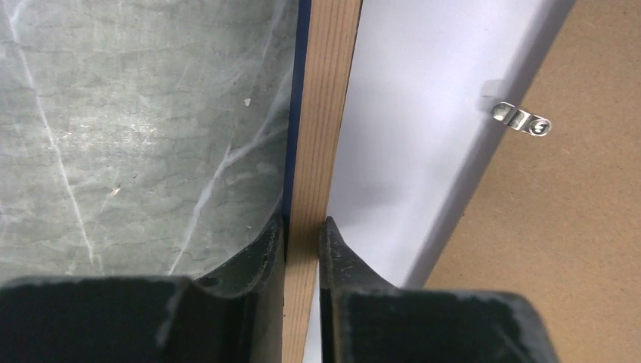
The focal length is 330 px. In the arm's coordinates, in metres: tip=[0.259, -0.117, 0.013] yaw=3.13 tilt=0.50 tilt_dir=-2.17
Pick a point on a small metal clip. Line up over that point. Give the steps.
Small metal clip: pixel (528, 122)
Spot straight below the gripper: (306, 221)
Gap right in the picture ≈ 0.088 m
Gap up in the picture ≈ 0.047 m
Picture right, in the arm's axes = (cos(yaw), sin(yaw)) = (cos(3.13), sin(3.13)) = (-1.000, 0.012)
Picture up, in the arm's axes = (-sin(yaw), cos(yaw)) = (-0.012, -1.000)
Move = gap right · picture right + gap up · picture up = 0.088 · (-1.000, 0.012) + 0.047 · (-0.012, -1.000) = (-0.089, -0.046) m
New position = tip + move = (0.259, -0.117) + (-0.089, -0.046) = (0.170, -0.163) m
Length of the move = √((-0.089)² + (-0.046)²) = 0.100 m
Lined up to begin with (within 0.02 m)? 0.100 ≥ 0.02, so no
